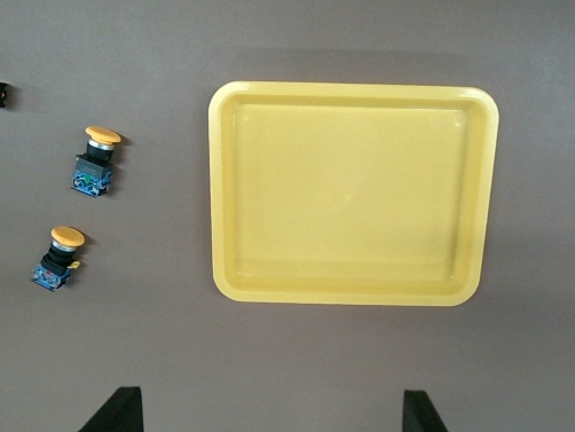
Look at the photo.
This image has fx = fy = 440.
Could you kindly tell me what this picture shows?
An empty yellow tray lies on a grey surface, with two push-button-like parts to its left, a dark object cut off at the left edge, and dark gripper tips at the bottom.
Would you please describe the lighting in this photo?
The lighting is soft and fairly even, with faint shadows beside the objects.
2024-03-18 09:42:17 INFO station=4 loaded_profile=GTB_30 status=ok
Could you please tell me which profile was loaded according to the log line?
The loaded profile was GTB_30.
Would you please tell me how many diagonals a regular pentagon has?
A regular pentagon has five diagonals.
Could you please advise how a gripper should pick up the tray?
Grip it gently by its raised rim and keep it level while lifting.
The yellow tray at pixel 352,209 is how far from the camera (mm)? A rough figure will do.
About 557mm
